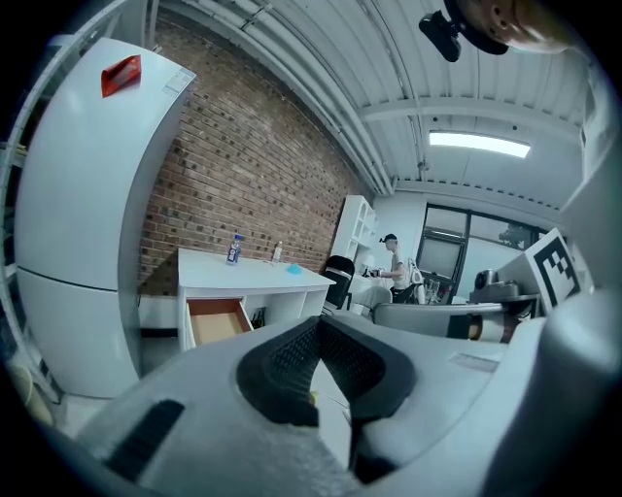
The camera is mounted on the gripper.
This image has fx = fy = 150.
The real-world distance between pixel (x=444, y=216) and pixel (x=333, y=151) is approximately 2.7 m.
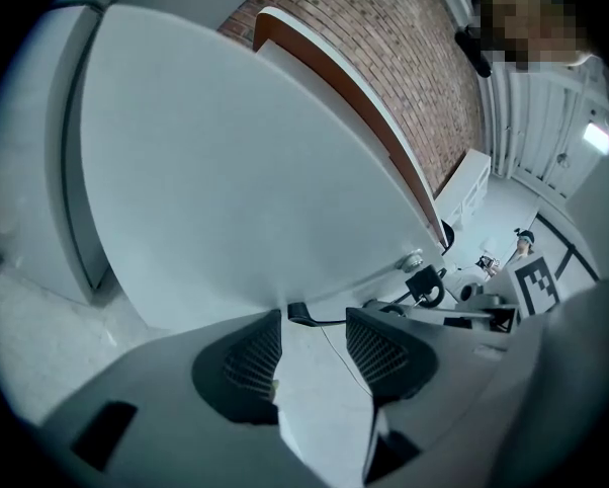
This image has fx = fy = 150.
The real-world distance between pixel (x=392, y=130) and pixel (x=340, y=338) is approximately 0.9 m.
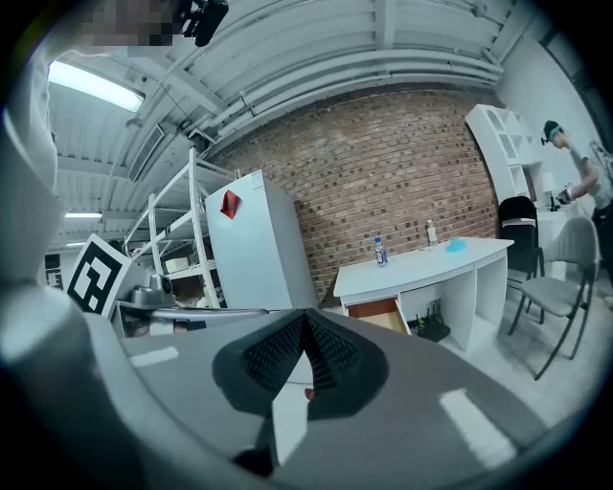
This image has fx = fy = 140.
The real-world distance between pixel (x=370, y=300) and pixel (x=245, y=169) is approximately 1.8 m.
